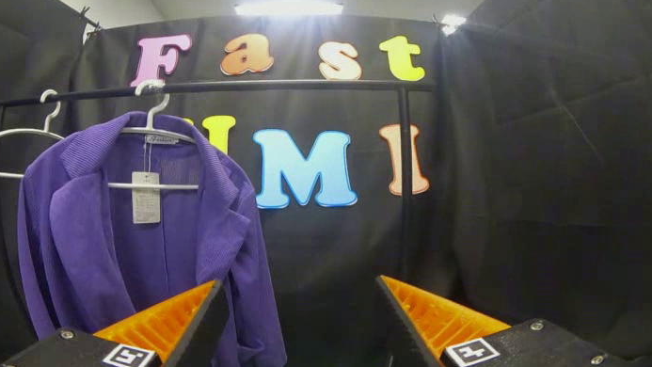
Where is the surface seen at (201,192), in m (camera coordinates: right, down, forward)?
(-0.202, 0.021, 0.465)

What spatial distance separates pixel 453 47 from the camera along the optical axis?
109.7cm

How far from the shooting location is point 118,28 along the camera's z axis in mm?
1039

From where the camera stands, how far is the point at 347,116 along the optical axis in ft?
3.559

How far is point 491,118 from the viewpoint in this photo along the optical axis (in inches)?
34.95

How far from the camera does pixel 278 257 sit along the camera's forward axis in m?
0.999

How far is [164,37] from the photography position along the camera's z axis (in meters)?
1.071

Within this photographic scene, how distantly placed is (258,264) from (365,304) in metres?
0.662

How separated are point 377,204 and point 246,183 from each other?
0.611 metres

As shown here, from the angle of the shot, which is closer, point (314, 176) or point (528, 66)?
point (528, 66)

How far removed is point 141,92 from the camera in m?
0.394

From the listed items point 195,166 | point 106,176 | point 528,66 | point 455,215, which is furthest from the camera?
point 455,215

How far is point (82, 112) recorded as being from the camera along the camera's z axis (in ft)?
3.150

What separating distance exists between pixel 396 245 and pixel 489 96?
2.197 feet

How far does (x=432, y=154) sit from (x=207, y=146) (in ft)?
2.874

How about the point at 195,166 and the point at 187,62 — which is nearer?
the point at 195,166

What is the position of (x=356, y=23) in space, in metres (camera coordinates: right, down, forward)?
(0.154, -0.811, 1.188)

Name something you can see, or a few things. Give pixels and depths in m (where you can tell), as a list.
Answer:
- black rail (278, 87): 0.437 m
- empty white hanger (6, 152)
- purple jacket (136, 250): 0.411 m
